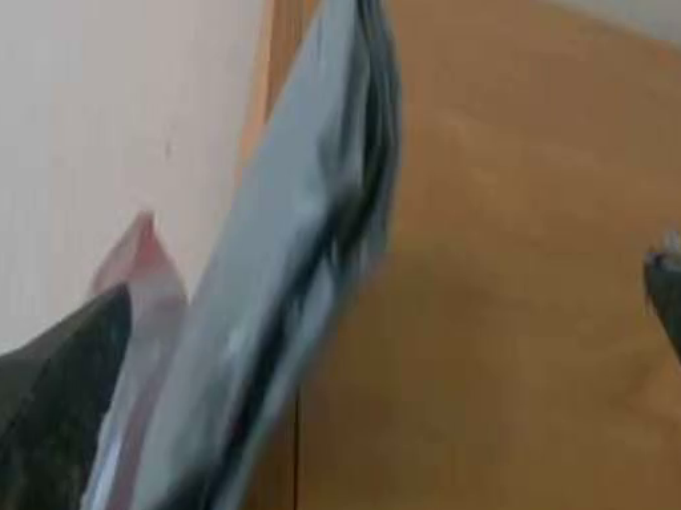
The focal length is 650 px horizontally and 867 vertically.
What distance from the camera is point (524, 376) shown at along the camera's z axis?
7.40 inches

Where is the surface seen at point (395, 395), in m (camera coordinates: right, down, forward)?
(0.014, 0.027, 0.169)

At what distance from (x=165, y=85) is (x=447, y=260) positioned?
271mm

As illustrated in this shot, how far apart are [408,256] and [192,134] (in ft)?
0.89

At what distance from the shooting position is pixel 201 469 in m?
0.13

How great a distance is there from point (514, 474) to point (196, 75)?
316 mm

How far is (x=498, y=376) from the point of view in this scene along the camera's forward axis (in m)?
0.18

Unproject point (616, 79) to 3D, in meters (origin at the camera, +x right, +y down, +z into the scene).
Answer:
(0.150, -0.072, 0.349)

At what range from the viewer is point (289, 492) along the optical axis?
0.471 ft

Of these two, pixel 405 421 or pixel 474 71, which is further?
pixel 474 71

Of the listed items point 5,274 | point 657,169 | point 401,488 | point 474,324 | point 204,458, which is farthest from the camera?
point 5,274

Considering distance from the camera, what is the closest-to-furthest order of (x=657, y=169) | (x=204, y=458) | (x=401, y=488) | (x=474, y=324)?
(x=204, y=458) < (x=401, y=488) < (x=474, y=324) < (x=657, y=169)

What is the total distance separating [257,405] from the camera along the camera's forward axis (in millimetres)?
118

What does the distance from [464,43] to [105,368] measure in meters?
0.25

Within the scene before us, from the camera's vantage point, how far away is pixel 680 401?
0.20 m

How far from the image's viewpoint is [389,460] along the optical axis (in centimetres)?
15.7

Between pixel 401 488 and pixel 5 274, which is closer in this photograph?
pixel 401 488

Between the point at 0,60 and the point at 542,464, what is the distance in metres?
0.38

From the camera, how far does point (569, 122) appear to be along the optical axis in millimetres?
300

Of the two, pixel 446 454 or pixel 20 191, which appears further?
pixel 20 191

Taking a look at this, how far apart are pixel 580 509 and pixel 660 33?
0.35 metres

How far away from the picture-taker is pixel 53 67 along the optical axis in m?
0.41

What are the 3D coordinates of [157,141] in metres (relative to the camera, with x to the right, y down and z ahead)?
(-0.124, -0.058, 0.439)
